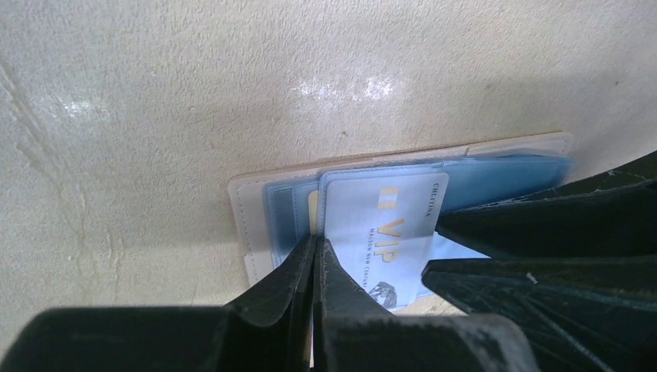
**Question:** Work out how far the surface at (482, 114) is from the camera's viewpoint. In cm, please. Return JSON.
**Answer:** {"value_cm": 13.9}

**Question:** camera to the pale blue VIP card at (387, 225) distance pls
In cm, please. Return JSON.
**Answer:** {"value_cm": 15.6}

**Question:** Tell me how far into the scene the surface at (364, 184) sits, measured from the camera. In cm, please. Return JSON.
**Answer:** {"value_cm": 14.1}

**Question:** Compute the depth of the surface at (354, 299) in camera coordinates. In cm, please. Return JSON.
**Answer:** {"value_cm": 8.0}

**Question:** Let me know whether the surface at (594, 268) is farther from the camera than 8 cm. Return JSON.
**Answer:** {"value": true}

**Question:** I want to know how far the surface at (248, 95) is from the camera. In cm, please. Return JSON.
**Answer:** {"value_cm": 10.9}

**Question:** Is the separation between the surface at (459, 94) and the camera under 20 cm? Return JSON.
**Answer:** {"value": true}

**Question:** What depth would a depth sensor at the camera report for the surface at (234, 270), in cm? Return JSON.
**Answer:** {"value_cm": 15.6}

